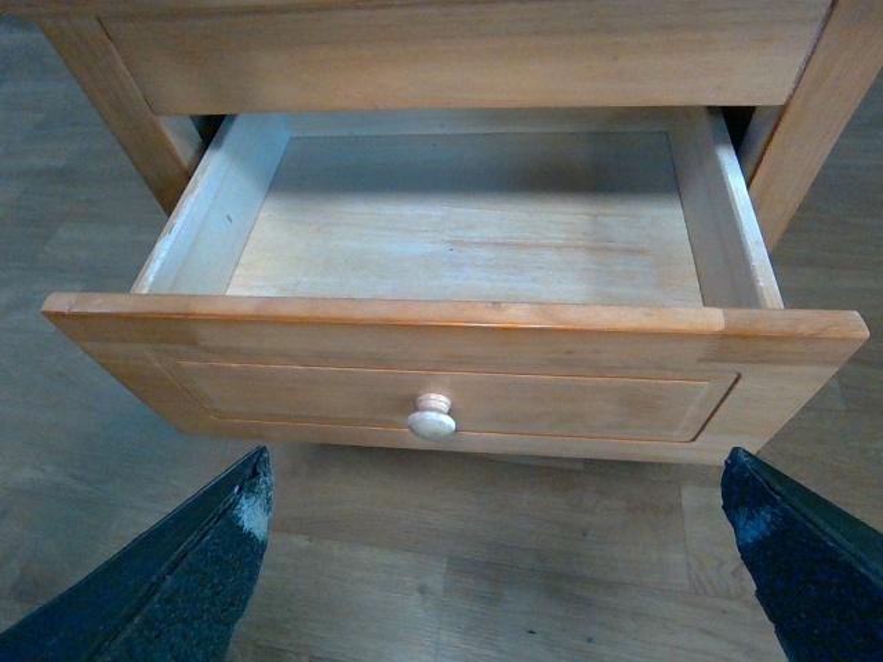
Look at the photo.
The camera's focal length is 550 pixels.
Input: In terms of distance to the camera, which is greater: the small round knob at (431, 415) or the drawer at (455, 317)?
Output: The small round knob.
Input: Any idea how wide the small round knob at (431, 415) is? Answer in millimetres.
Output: 21 mm.
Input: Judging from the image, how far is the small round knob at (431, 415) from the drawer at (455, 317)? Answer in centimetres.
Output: 6 cm.
